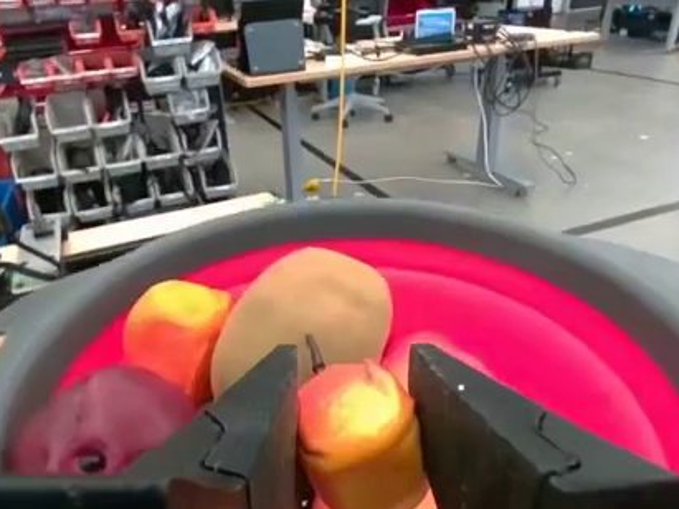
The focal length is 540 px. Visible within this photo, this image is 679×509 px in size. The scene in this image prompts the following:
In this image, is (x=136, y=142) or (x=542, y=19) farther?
(x=542, y=19)

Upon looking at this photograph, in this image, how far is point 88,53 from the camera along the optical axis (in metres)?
1.981

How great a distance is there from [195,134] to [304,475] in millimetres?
2282

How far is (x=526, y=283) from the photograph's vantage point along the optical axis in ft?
0.678

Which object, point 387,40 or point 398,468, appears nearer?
point 398,468

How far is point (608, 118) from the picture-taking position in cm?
412.6

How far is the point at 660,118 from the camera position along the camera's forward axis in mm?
4069

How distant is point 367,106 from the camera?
4426 millimetres

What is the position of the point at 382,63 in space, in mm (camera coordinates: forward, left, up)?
(2301, -175, 806)

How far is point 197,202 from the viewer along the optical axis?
2.304m

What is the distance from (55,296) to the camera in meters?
0.178

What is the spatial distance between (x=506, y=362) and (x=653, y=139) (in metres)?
4.040

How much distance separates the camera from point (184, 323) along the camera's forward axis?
0.172 meters

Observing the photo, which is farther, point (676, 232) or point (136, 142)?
point (676, 232)

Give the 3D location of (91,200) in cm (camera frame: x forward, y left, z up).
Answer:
(211.7, 102.0, 22.0)

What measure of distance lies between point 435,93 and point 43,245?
4769mm

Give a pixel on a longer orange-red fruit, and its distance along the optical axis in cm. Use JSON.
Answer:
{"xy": [351, 428], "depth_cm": 9.4}

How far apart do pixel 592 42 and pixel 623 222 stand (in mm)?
933
